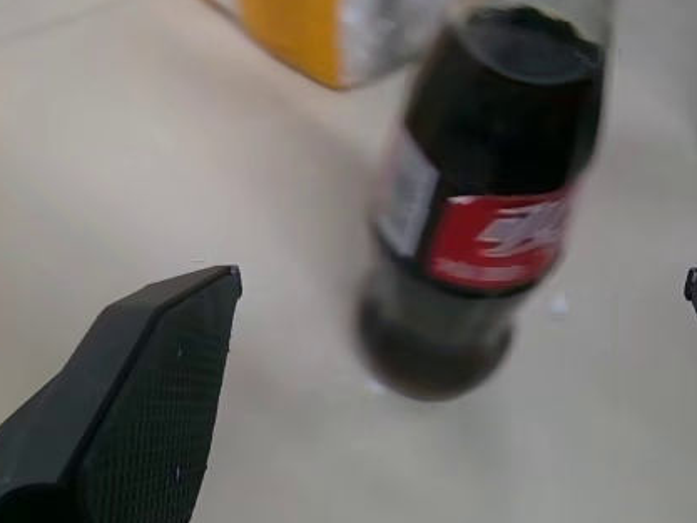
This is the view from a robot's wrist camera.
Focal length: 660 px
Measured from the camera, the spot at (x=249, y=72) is 320 millimeters away.
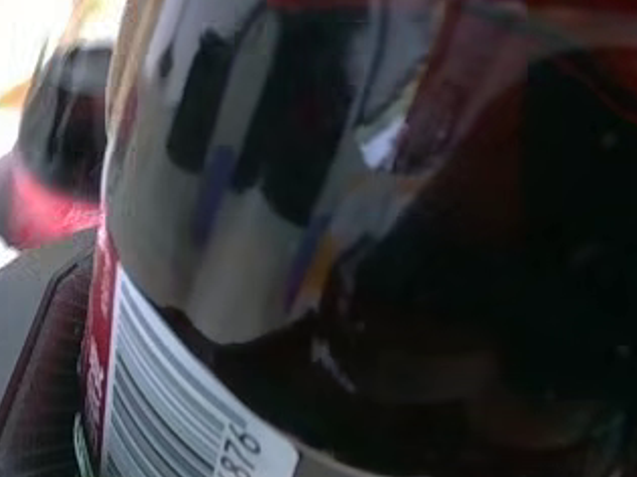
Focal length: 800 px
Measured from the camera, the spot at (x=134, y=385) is 60 millimeters away.
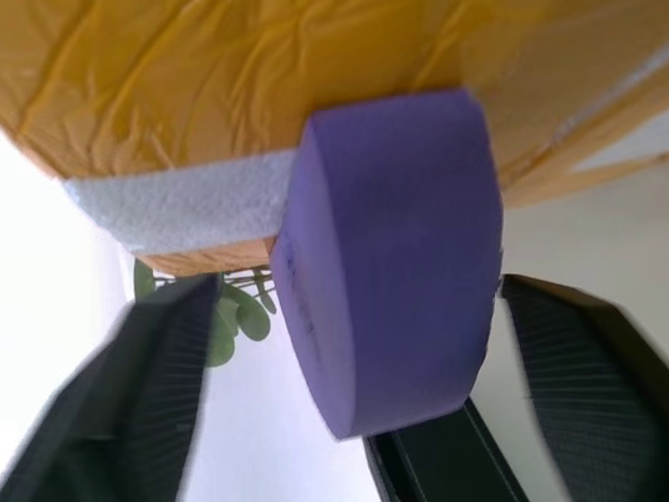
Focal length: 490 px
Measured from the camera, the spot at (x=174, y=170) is 74 millimeters away.
